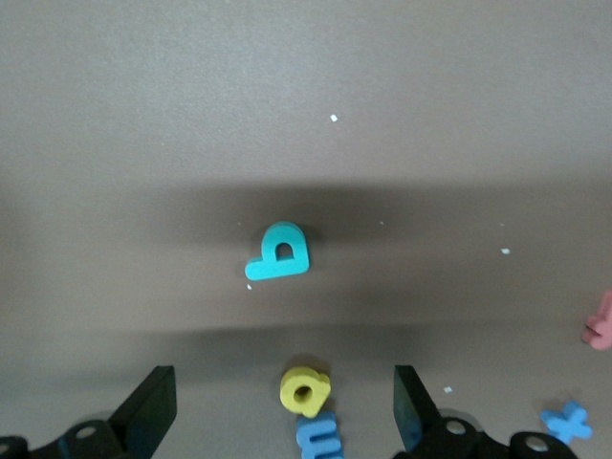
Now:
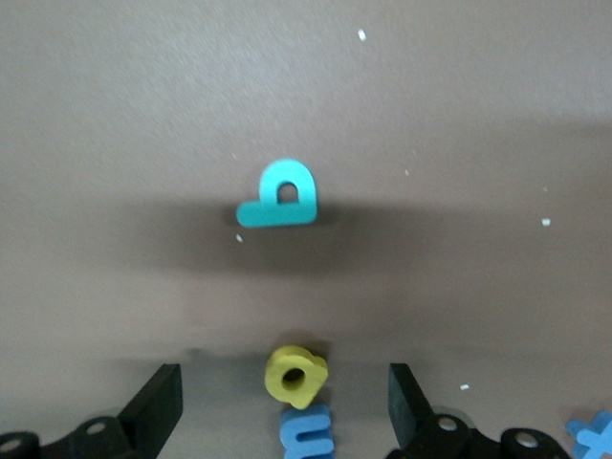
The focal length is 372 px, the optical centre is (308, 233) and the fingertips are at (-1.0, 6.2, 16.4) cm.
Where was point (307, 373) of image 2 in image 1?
[314, 388]
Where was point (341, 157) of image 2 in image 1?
[326, 217]
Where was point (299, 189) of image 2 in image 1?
[293, 248]
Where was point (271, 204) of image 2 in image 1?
[271, 261]
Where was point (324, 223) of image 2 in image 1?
[317, 270]
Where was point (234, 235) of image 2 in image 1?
[245, 285]
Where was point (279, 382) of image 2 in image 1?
[291, 397]
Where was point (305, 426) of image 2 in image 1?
[316, 430]
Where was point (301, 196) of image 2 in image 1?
[295, 253]
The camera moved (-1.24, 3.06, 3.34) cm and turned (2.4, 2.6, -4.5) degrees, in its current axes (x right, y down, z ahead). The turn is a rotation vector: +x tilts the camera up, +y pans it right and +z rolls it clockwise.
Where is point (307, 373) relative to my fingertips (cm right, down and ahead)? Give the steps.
Same point in image 1: (314, 388)
Lens distortion: small
Corrected for the turn = (314, 388) rotated by (-2.4, -2.6, 4.5) degrees = (284, 406)
Parallax in y = 406 - 373 = 33 px
Pixels from centre = 406 - 233 = 173 px
Depth = (focal length * move down - pixels from centre * move ahead) / parallax = (372 * 3.06 - 173 * 3.34) / 33 = (1138.32 - 577.82) / 33 = 560.5 / 33 = 17.0 cm
Right of the camera = (x - centre x) * depth / focal length = (307 - 308) * 17.0 / 372 = 0.0 cm
Down from the camera = (y - centre y) * depth / focal length = (373 - 233) * 17.0 / 372 = 6.4 cm
Offset = (right, down, depth) - fingertips = (0.0, 6.4, 17.0) - (-1.0, 6.2, 16.4) = (1.0, 0.2, 0.6) cm
Between the fingers? maybe
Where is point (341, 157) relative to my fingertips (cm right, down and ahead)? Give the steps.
Same point in image 1: (326, 217)
Lens distortion: small
Corrected for the turn = (326, 217) rotated by (-2.4, -2.6, 4.5) degrees = (310, 233)
Parallax in y = 233 - 157 = 76 px
Pixels from centre = 233 - 233 = 0 px
Depth = (focal length * move down - pixels from centre * move ahead) / parallax = (372 * 3.06 - 0 * 3.34) / 76 = (1138.32 - 0) / 76 = 1138.32 / 76 = 15.0 cm
Right of the camera = (x - centre x) * depth / focal length = (341 - 308) * 15.0 / 372 = 1.3 cm
Down from the camera = (y - centre y) * depth / focal length = (157 - 233) * 15.0 / 372 = -3.1 cm
Offset = (right, down, depth) - fingertips = (1.3, -3.1, 15.0) - (-1.0, 6.2, 16.4) = (2.3, -9.3, -1.4) cm
Between the fingers? no
